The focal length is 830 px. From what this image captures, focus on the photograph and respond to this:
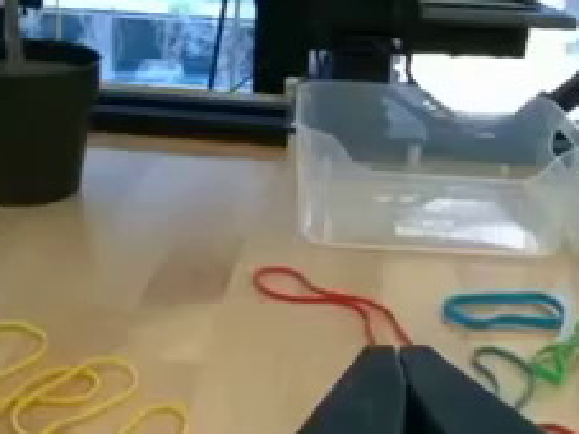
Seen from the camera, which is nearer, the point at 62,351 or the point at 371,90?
the point at 62,351

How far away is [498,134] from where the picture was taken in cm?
67.7

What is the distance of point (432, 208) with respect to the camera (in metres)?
0.543

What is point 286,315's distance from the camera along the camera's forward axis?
469mm

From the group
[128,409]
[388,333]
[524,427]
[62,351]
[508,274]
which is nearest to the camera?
[524,427]

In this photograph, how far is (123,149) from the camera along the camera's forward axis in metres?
0.721

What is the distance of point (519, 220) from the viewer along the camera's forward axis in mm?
546

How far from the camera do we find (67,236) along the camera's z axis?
1.796 feet

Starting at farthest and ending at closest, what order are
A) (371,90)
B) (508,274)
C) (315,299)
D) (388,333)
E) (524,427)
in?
(371,90) > (508,274) > (315,299) > (388,333) > (524,427)

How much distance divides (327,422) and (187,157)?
2.096ft

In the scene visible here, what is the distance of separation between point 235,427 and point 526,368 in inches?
6.32

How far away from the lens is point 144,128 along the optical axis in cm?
76.3

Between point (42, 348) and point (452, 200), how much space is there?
27.3 centimetres

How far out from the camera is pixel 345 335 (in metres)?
0.451

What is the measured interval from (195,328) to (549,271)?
240 millimetres

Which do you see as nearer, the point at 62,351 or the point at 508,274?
the point at 62,351

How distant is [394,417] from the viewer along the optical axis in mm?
81

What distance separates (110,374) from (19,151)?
228 millimetres

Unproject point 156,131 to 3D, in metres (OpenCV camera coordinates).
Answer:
(-0.122, -0.078, 0.761)

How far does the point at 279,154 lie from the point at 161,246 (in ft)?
0.703

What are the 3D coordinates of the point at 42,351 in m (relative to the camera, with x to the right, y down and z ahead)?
(-0.126, 0.069, 0.421)

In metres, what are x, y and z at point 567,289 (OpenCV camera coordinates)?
(0.174, 0.046, 0.515)

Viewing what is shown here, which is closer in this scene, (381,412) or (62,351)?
(381,412)
